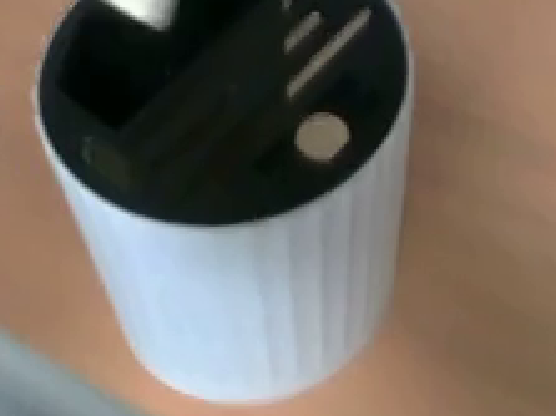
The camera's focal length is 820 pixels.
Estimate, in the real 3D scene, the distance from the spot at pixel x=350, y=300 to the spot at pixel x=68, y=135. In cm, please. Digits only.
15.0

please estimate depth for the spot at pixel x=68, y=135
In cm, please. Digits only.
30.8

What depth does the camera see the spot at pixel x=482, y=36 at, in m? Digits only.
0.553

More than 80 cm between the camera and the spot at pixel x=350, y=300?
No.

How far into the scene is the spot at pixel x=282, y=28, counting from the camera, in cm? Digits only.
30.9

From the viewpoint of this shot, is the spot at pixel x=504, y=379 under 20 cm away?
No.

